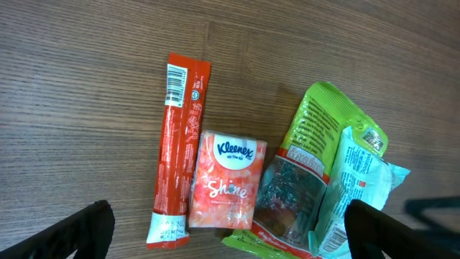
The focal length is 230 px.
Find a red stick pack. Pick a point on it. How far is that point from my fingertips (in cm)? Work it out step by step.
Where the fingertips would meet: at (228, 212), depth ≈ 9.5 cm
Red stick pack: at (189, 71), depth ≈ 18.8 cm
Ahead = object depth − fingertip depth = 18.8 − 9.5 = 9.3 cm
Right of the fingertips ≈ -3.2 cm
Down from the fingertips ≈ -8.1 cm
Total distance = √(ahead² + right² + down²) = √(9.3² + (-3.2)² + (-8.1)²) = 12.7 cm
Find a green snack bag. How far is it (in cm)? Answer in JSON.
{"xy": [295, 180], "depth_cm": 20.7}
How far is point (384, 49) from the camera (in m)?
0.275
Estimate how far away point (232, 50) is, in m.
0.206
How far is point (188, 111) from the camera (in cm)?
18.7
